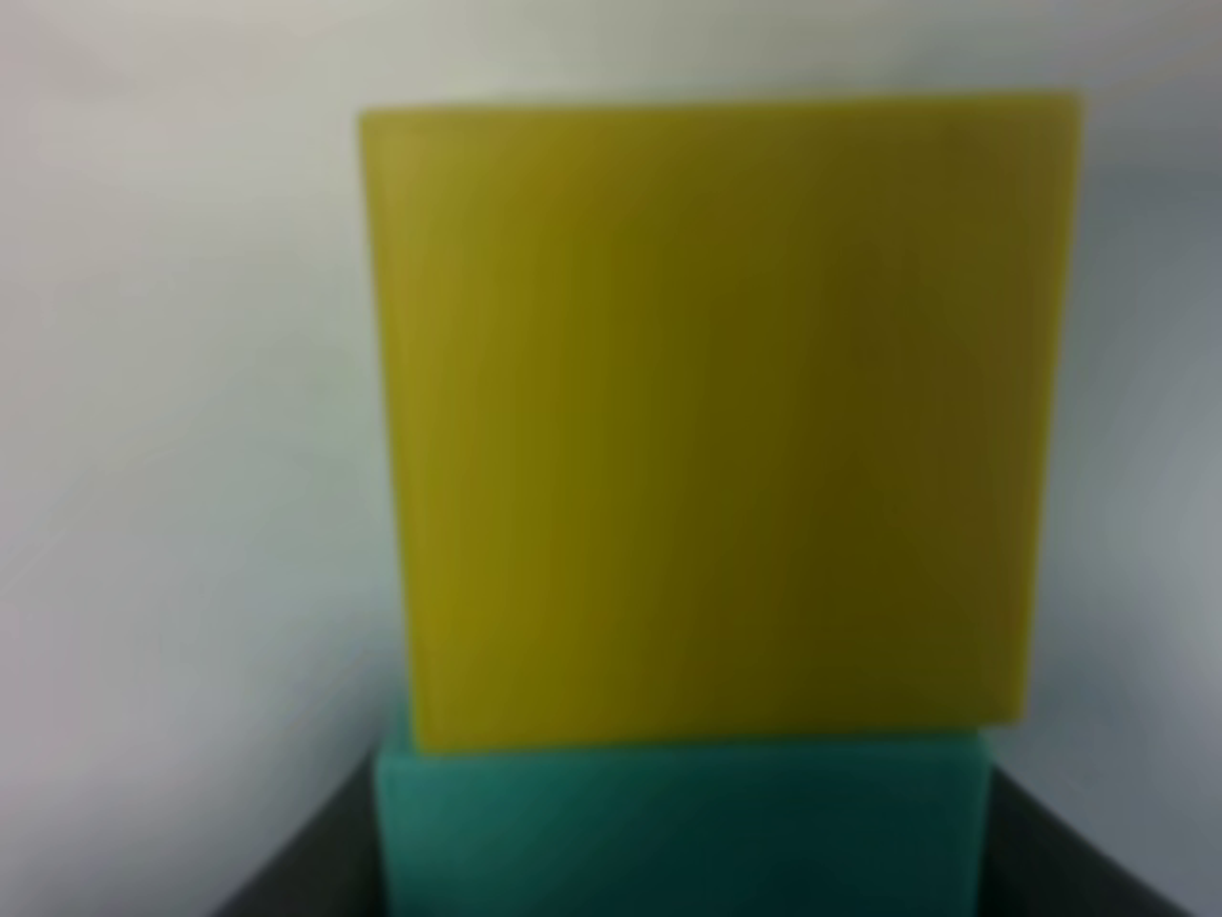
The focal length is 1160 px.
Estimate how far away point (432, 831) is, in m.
0.096
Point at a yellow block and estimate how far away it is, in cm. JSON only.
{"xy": [718, 358], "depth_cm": 8.4}
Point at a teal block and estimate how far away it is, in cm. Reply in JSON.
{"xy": [760, 830], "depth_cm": 9.6}
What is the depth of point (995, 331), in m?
0.086
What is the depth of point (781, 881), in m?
0.097
